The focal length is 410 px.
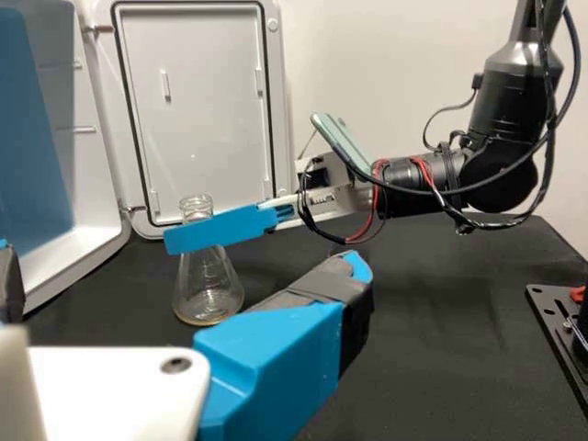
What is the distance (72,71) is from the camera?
568 mm

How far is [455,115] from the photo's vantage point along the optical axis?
0.724 metres

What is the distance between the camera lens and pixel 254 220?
419 millimetres

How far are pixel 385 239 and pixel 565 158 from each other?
0.358 meters

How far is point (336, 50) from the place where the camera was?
0.720 metres

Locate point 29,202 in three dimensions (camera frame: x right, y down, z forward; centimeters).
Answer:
(-36.7, -2.7, 58.4)

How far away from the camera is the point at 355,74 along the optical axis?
73.3 cm

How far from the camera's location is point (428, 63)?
0.707 metres

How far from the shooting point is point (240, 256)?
1.968ft

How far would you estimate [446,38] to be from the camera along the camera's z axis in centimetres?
68.5

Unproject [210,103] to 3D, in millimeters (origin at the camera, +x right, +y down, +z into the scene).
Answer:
(-122, -179, 623)

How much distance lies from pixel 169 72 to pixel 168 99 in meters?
0.038

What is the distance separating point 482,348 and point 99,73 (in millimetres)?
580

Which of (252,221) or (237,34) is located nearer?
(252,221)

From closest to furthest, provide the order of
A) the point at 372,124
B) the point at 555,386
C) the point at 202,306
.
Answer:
the point at 555,386 < the point at 202,306 < the point at 372,124

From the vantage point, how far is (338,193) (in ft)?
1.379

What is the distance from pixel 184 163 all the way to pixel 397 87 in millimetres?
393

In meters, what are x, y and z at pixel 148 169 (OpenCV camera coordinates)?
(-0.220, -0.080, 0.632)

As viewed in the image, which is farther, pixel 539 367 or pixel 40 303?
pixel 40 303

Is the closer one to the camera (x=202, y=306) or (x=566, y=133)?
(x=202, y=306)

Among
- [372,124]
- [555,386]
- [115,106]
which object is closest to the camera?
[555,386]

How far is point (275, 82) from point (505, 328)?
456mm

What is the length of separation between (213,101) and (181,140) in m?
0.076
